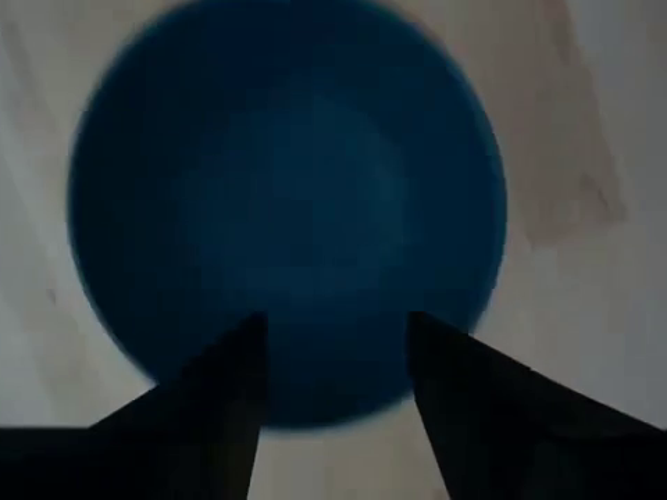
(1) Work out which of point (548, 164) and point (92, 149) is closer to the camera. Answer in a sentence.
Solution: The closer one is point (92, 149).
(2) Work out which of the teal-blue bowl at (291, 195) and point (425, 393) is closer to the camera. Answer in a sentence.
Solution: The closer one is point (425, 393).
(3) Work out which of point (15, 192) and point (621, 74) is closer to the camera. Answer in a sentence.
Solution: The closer one is point (621, 74).
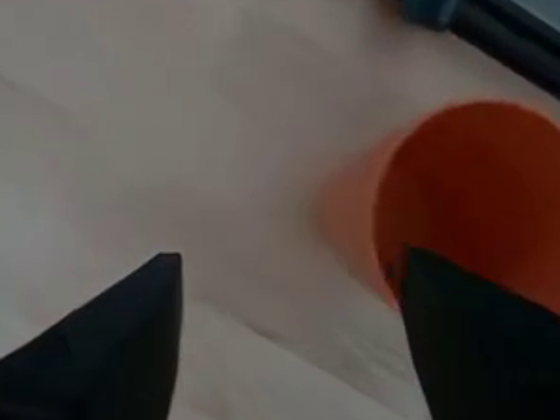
(4) Work out which of point (123, 335) and point (288, 180) is closer to the camera. Answer in a sentence.
Solution: The closer one is point (123, 335).
(5) Work out which of point (458, 349) and point (521, 97) is closer to the camera. Answer in a sentence.
Solution: The closer one is point (458, 349).
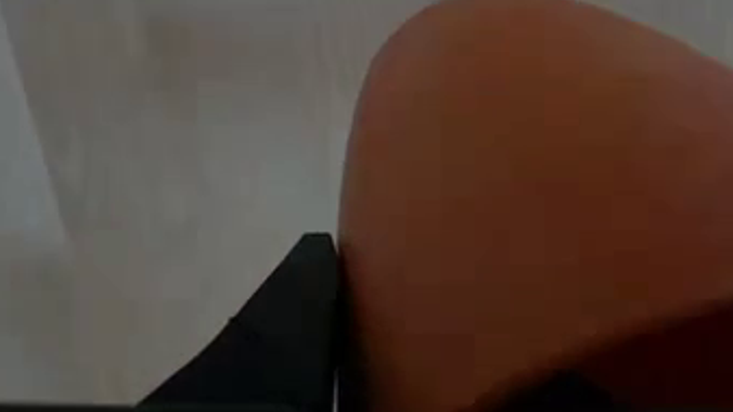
(6) Work out which of point (200, 170) and point (400, 239) is closer to the camera. Answer in a sentence.
Solution: The closer one is point (400, 239).
(7) Work out which of point (53, 300) and point (269, 380) is closer to the camera. Answer in a sentence.
Solution: The closer one is point (269, 380).
